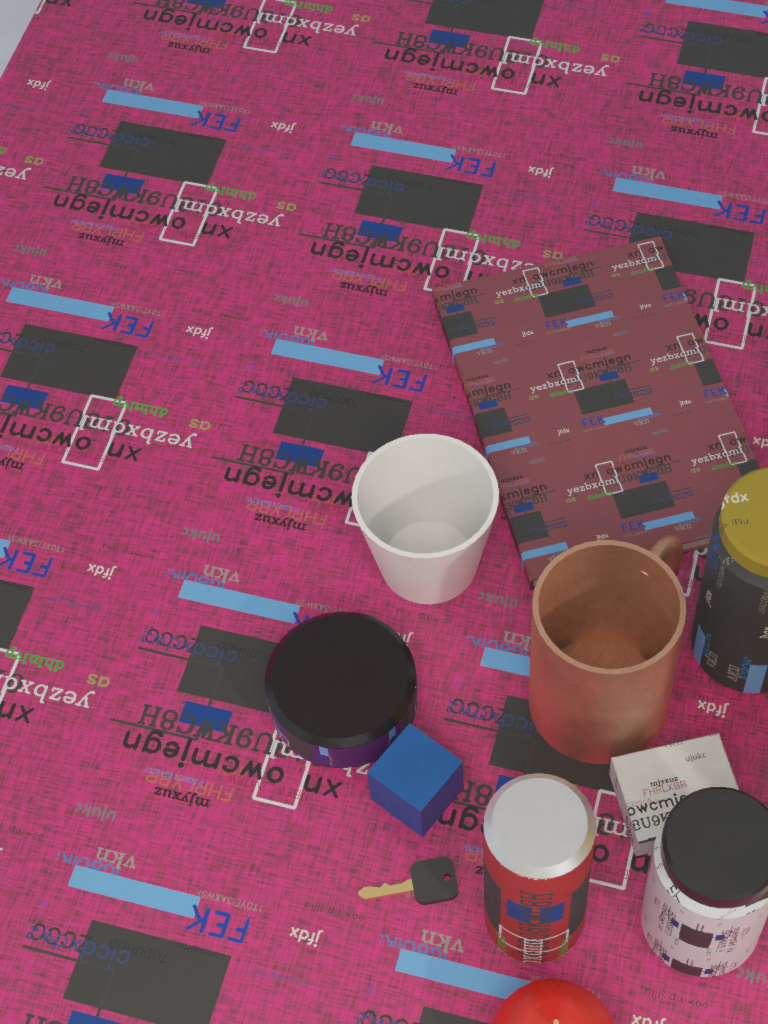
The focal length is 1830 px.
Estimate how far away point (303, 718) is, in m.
1.005
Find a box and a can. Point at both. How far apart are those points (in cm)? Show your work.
Box: at (665, 783), depth ≈ 98.7 cm
Can: at (341, 689), depth ≈ 101.3 cm
Gap in the image plane ≈ 18.2 cm
Depth gap = 101.3 - 98.7 = 2.6 cm
Distance = √(gap in the image plane² + depth gap²) = √(18.2² + 2.6²) = 18.4 cm
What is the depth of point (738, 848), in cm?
86.8
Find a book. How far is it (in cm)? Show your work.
Pixel: (594, 401)
Edge pixels: (482, 446), (716, 368)
Apparent size = √((716 - 482)² + (446 - 368)²) = 247 px
True size ≈ 15.7 cm
Depth = focal length × true size / apparent size = 1830 × 15.7 / 247 = 116.3 cm
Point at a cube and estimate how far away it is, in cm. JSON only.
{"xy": [416, 780], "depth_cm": 98.0}
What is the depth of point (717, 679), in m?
1.033
